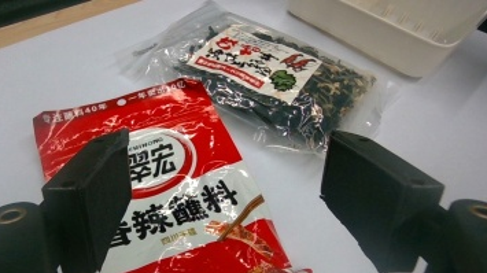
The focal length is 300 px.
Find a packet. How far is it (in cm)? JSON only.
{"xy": [286, 87], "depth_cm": 29.0}
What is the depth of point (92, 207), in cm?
7.7
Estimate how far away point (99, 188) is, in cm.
8.1
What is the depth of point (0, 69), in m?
0.311
